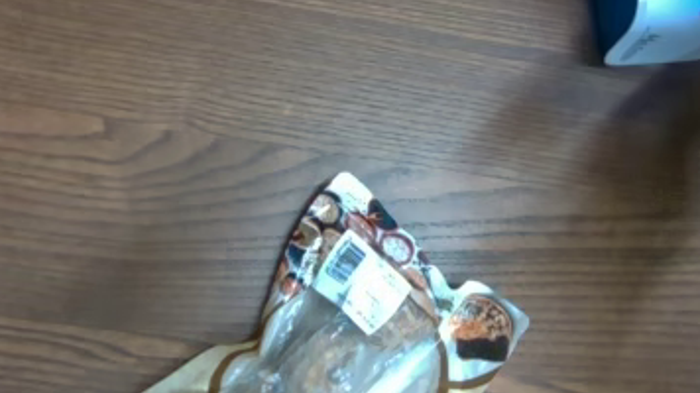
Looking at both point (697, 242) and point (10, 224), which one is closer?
point (10, 224)

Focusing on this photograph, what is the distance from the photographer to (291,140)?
15.58 inches

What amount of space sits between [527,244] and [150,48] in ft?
0.871

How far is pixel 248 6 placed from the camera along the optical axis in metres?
0.404

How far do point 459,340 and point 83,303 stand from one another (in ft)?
0.711

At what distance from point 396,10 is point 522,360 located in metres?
0.236

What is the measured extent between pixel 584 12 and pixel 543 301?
0.197 metres

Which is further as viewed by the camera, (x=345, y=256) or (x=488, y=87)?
(x=488, y=87)

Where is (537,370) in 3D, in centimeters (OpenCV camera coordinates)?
(11.7, 10.8, 39.6)

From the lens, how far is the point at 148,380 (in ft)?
1.194

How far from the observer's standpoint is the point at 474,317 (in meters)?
0.368

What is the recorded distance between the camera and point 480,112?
0.415 m

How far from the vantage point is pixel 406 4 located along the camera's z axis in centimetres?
41.9

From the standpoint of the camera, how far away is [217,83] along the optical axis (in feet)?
1.294

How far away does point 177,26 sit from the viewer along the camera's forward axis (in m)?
0.396

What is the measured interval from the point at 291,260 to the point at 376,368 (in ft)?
0.254

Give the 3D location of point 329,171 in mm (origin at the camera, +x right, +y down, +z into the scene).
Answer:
(-13, -15, 396)

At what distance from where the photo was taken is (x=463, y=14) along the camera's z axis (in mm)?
424

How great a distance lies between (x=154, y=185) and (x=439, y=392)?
205 mm

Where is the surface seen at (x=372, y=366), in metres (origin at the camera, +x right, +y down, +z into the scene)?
(0.012, 0.094, 0.353)

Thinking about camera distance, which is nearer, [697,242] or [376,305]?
[376,305]
